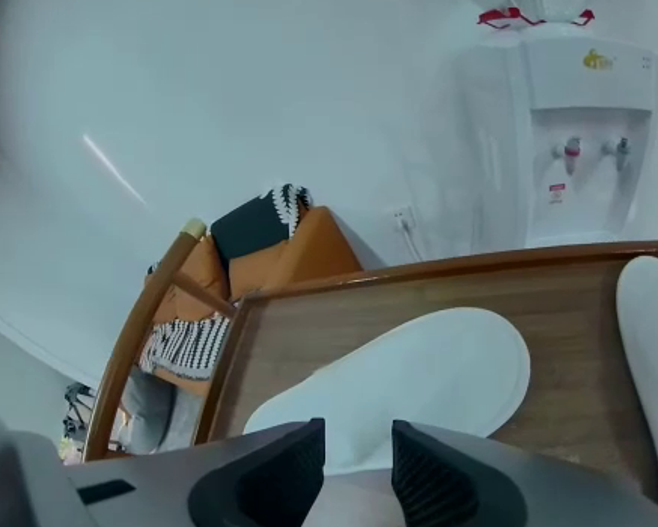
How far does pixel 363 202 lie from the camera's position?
78.6 centimetres

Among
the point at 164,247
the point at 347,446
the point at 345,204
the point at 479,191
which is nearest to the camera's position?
the point at 347,446

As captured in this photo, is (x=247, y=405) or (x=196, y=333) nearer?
(x=247, y=405)

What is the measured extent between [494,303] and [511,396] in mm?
79

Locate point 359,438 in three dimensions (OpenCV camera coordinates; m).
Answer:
(0.021, 0.134, 0.141)

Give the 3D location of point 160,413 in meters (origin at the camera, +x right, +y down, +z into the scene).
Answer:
(-1.244, 0.985, 1.220)

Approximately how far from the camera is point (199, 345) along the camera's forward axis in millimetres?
920

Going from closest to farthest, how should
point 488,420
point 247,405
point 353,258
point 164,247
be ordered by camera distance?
point 488,420 < point 247,405 < point 353,258 < point 164,247

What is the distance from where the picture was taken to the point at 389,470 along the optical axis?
11.7 cm

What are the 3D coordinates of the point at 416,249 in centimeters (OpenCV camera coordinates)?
(33.7, -6.3, 85.3)

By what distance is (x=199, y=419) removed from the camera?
23.3cm

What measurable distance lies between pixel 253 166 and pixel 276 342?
725 millimetres

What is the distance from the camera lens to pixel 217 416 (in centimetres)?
23.7

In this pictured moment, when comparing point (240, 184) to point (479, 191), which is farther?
point (240, 184)

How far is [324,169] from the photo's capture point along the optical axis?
740 mm

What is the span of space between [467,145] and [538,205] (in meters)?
0.29

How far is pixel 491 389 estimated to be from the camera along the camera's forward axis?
11.0cm

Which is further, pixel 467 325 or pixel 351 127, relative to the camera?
pixel 351 127

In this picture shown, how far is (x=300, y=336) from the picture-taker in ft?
0.81

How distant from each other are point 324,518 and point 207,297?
0.29 meters

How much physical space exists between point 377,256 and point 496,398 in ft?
2.82

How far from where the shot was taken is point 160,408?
1231 mm

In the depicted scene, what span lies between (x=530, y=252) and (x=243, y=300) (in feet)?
1.18
